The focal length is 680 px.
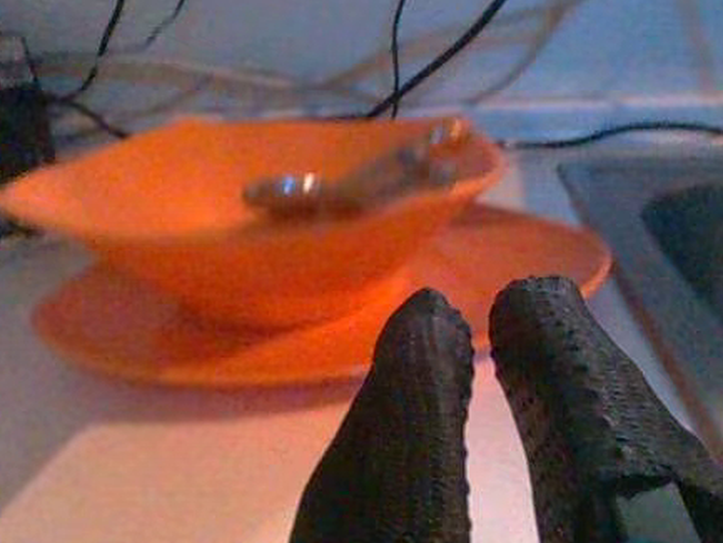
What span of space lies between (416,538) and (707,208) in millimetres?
447

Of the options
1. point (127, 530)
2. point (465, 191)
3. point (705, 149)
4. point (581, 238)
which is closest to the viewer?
point (127, 530)

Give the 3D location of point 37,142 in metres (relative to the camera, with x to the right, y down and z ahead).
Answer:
(-0.243, -0.097, 0.539)

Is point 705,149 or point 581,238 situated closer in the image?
point 581,238

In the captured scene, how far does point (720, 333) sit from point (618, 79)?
0.33 m

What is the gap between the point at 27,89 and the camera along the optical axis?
54.5 centimetres

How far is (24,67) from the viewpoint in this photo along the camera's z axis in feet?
1.78

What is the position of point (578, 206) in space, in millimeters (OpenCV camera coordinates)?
(133, -40, 401)

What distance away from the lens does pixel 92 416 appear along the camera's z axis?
0.23 metres

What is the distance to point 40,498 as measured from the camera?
0.20m

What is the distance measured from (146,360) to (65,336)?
3.2 cm

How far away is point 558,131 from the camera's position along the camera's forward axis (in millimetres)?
529

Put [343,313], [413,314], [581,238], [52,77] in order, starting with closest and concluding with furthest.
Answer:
[413,314], [343,313], [581,238], [52,77]

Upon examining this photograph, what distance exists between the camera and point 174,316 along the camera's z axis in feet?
0.91

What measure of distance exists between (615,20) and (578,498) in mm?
515

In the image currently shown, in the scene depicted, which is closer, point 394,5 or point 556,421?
point 556,421

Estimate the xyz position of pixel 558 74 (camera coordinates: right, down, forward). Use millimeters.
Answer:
(157, -157, 523)

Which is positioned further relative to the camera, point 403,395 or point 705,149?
point 705,149

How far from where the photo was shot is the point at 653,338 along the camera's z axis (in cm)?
24.4

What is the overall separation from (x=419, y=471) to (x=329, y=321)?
0.20 m

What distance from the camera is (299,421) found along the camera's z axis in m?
0.22

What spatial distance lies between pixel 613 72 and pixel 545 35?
0.06m

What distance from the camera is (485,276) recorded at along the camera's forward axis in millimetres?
295
